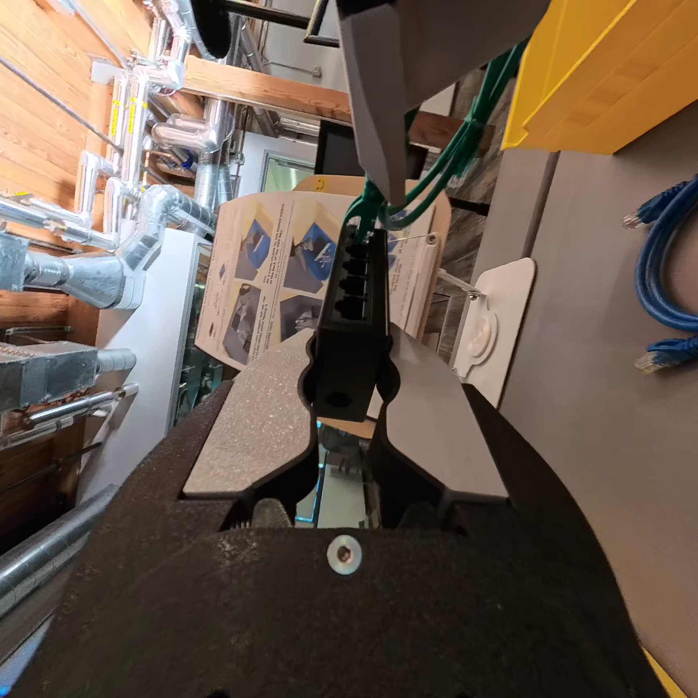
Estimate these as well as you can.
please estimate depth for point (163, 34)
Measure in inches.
91.3 inches.
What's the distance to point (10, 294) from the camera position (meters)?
2.237 meters.
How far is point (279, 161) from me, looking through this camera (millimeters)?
3941 millimeters.
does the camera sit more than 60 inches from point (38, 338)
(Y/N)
Y.
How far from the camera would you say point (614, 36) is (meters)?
0.180 meters.
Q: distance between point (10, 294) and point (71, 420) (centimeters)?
106.1 centimeters.
